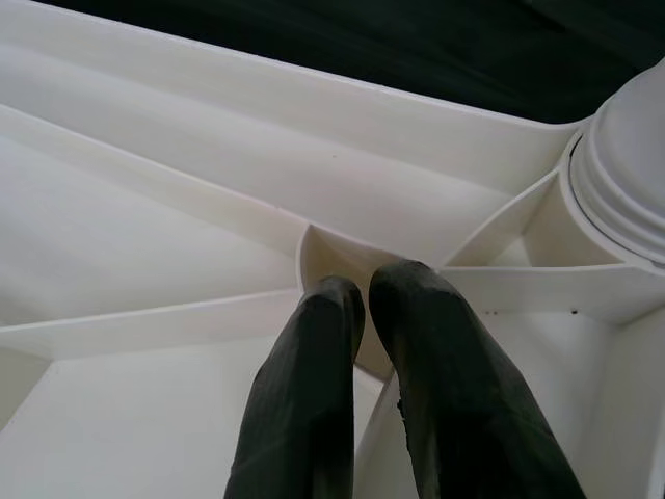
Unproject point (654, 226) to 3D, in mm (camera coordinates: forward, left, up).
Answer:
(101, -78, 4)

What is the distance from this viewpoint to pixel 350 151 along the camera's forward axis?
0.649 ft

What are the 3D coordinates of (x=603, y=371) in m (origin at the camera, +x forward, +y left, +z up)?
(0.130, -0.085, -0.040)

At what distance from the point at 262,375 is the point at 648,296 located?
11.2 centimetres

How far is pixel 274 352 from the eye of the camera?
7.3 centimetres

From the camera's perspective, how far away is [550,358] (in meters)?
0.134

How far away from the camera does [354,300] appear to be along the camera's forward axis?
3.32 inches

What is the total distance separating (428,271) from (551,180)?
0.221ft

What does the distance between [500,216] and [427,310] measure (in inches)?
3.21

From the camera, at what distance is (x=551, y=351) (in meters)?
0.135

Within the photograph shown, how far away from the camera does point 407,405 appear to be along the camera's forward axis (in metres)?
0.075

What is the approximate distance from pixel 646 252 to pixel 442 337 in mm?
74

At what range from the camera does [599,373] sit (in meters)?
0.131

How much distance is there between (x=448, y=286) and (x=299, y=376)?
0.035 meters

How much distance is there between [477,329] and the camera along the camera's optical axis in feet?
0.226

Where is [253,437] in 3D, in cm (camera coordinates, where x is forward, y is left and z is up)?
(6.1, 1.2, -2.8)

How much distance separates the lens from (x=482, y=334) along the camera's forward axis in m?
0.069
